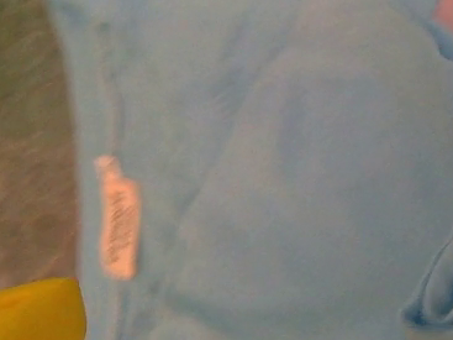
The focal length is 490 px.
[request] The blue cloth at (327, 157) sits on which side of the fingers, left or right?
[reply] right
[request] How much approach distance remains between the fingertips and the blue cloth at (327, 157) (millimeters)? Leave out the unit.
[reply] 76
